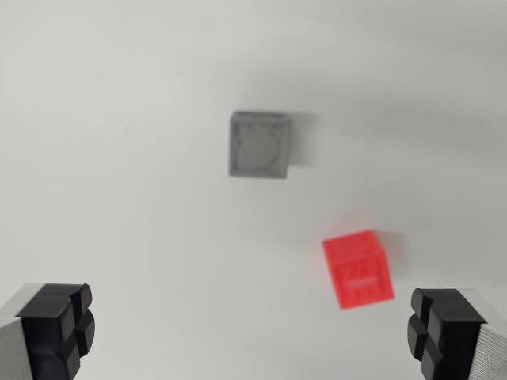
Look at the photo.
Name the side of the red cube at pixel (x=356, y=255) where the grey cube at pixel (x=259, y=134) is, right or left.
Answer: left
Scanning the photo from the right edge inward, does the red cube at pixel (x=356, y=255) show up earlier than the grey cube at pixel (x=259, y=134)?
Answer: yes
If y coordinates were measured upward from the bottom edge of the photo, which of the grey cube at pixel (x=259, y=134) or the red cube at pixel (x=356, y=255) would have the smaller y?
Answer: the red cube
